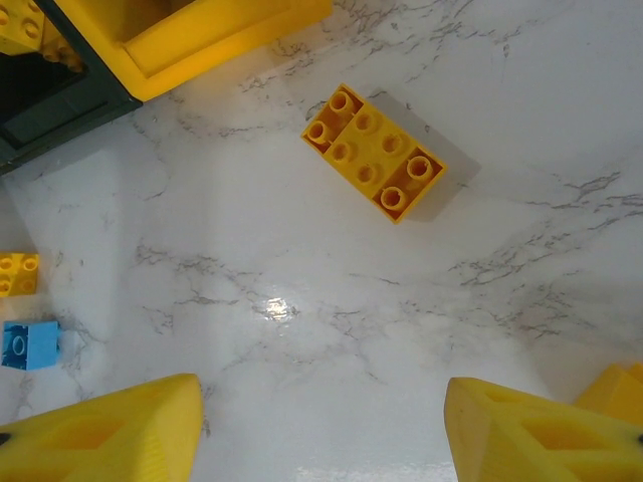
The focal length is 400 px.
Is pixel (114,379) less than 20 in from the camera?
yes
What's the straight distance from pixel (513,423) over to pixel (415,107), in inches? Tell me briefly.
Going straight from pixel (513,423) to pixel (415,107) covers 5.9 in.
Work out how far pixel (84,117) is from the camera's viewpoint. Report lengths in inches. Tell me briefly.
Pixel (84,117) lies at roughly 9.2 in from the camera.
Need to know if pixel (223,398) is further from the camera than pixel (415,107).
yes
